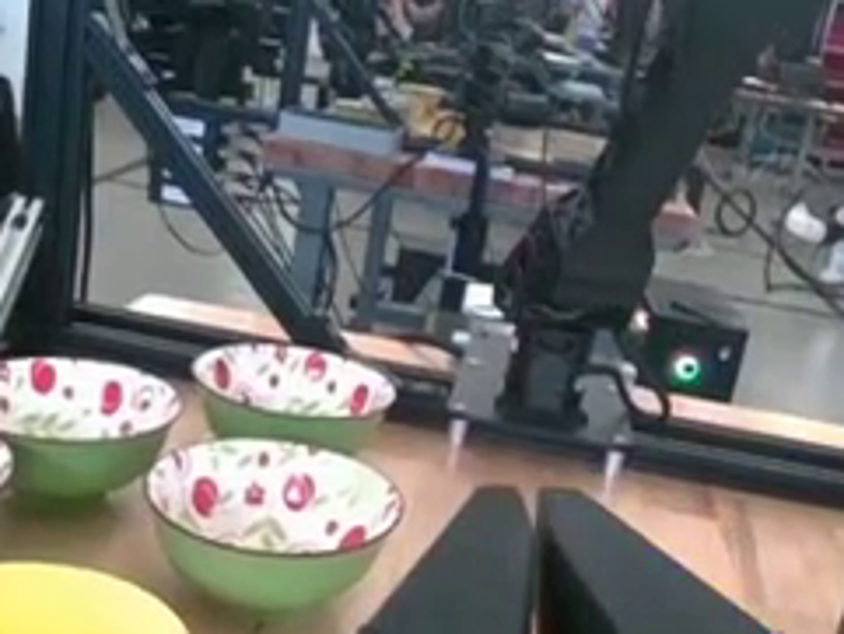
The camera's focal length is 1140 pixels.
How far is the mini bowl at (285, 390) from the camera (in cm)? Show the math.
Physical size ~ 10.1 cm
Edges: (198, 382), (385, 408)
Size in pixels = sqrt((385 - 198)**2 + (408 - 382)**2) = 189 px
Depth = focal length * physical size / size in pixels = 1140 * 10.1 / 189 = 60.9 cm
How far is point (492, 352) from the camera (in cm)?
70.7
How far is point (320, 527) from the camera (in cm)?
51.1
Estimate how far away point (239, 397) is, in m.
0.61
